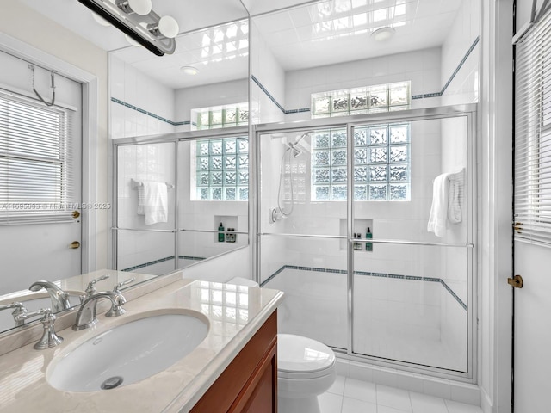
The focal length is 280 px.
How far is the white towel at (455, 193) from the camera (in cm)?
188.6
